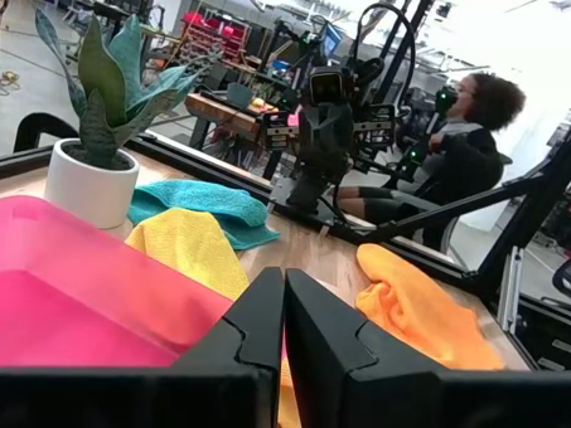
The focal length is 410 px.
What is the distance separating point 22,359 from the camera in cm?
26.6

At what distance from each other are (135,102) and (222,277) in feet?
0.75

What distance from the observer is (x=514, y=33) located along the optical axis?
4.71 metres

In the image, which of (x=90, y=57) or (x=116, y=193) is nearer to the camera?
(x=90, y=57)

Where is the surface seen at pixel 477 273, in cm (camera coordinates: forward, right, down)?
(78.3, 35.3, 11.1)

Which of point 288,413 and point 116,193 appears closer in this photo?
point 288,413

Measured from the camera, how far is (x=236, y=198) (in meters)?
0.59

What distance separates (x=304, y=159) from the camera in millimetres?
731

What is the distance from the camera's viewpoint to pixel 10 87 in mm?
3843

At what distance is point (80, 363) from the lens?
28.4cm

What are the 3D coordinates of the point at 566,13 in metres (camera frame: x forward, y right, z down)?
(4.573, 2.968, -2.132)

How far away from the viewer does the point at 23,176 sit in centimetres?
49.7

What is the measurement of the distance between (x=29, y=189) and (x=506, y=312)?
28.81 inches

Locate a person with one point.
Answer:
(465, 146)

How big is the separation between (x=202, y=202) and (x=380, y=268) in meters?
0.28

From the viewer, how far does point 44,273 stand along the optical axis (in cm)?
34.4

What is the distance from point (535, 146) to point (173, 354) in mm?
5621

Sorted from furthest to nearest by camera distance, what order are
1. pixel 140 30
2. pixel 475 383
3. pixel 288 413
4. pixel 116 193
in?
pixel 140 30 > pixel 116 193 > pixel 288 413 > pixel 475 383
